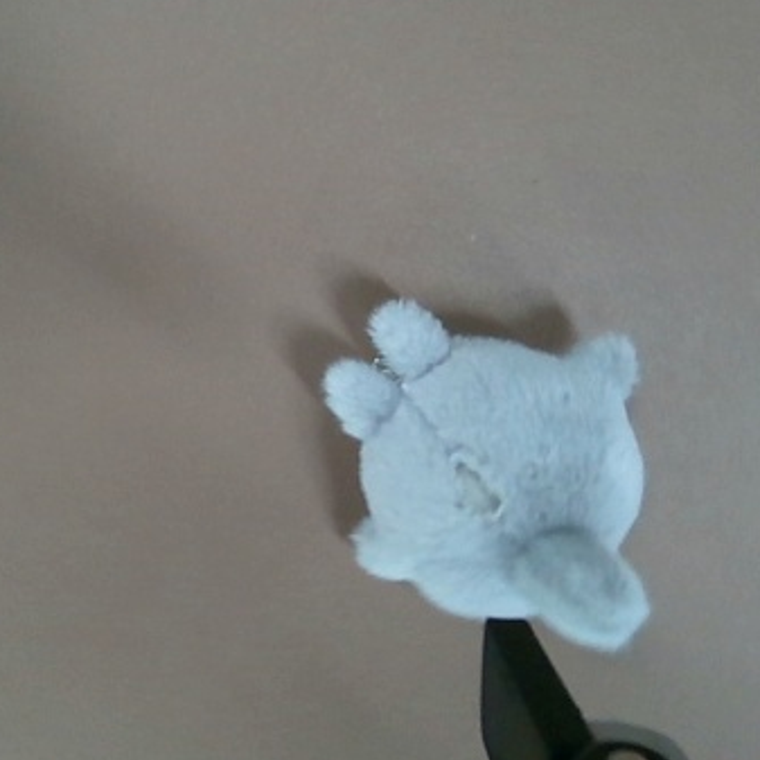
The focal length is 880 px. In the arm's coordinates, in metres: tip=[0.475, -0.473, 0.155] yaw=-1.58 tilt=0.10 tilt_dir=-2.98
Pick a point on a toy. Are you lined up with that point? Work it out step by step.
Toy: pixel (501, 463)
Where the gripper would land: (244, 425)
Offset right in the image ≈ 0.078 m
Offset up in the image ≈ 0.005 m, ignoring height (the point only appears below the landing spot because of the viewpoint)
Image right, in the arm's axes = (cos(yaw), sin(yaw)) = (cos(-1.58), sin(-1.58)) = (-0.009, -1.000)
Image up, in the arm's axes = (-sin(yaw), cos(yaw)) = (1.000, -0.009)
Move = offset right × image right + offset up × image up = 0.078 × (-0.009, -1.000) + 0.005 × (1.000, -0.009) = (0.004, -0.078) m
Target = tip + move = (0.475, -0.473) + (0.004, -0.078) = (0.479, -0.551) m
Length of the move = √(0.004² + (-0.078)²) = 0.078 m
Lined up (within 0.02 m)? 0.078 ≥ 0.02, so no
